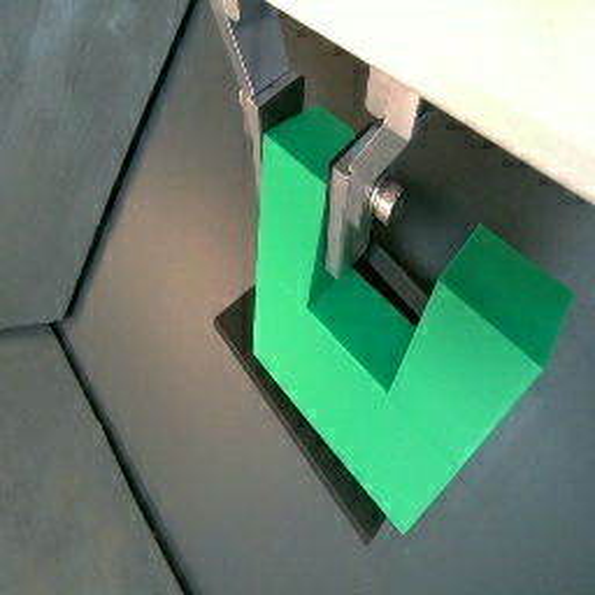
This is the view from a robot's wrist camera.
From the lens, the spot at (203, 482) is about 261 mm away.
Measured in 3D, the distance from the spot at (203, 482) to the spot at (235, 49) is 219 mm.
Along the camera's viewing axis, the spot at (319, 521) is 220 mm out.
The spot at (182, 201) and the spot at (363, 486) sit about 195 mm from each other.
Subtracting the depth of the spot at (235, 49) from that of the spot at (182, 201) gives 150 mm.
